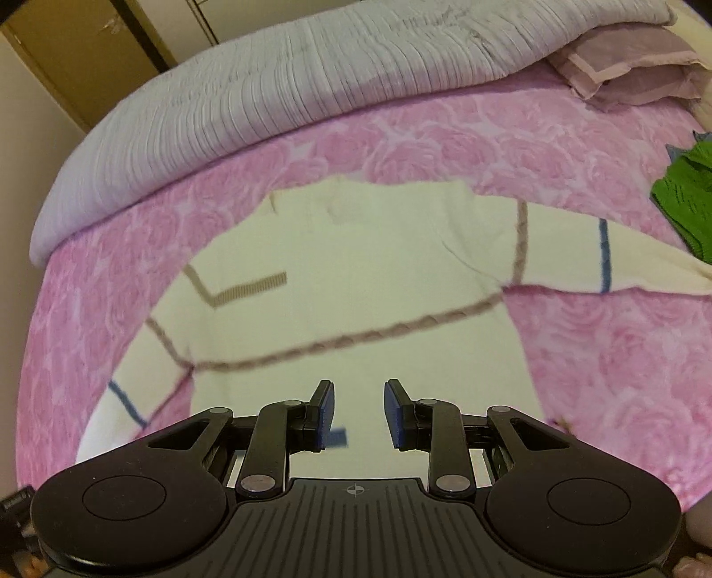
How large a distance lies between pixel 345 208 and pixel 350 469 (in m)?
0.367

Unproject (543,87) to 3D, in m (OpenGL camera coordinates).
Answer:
(0.411, 0.497, -0.522)

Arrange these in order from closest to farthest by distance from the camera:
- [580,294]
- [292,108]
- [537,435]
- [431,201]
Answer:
1. [537,435]
2. [580,294]
3. [431,201]
4. [292,108]

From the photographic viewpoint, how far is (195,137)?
574 mm

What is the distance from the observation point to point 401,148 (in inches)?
20.79

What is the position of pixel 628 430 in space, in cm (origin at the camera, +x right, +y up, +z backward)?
(32.6, -14.0, -28.3)

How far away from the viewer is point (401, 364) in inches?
14.95

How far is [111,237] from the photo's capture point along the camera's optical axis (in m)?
0.653

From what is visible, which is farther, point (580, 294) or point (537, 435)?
point (580, 294)

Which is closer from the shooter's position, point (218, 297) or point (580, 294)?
point (580, 294)

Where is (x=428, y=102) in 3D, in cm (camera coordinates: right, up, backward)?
(14.4, 41.9, -55.8)

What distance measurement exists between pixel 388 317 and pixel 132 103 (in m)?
0.986

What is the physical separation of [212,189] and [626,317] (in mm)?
746

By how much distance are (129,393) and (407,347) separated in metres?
0.453

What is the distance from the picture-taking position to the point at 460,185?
0.462 metres

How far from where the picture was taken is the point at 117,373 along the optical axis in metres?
0.476

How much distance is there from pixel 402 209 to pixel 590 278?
28.5 centimetres

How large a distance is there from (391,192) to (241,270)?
0.854ft

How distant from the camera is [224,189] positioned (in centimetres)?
59.1

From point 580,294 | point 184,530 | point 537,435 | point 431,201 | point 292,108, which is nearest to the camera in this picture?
point 184,530

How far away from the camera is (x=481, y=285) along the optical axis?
395mm

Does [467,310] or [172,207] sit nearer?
[467,310]

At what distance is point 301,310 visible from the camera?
0.441 metres
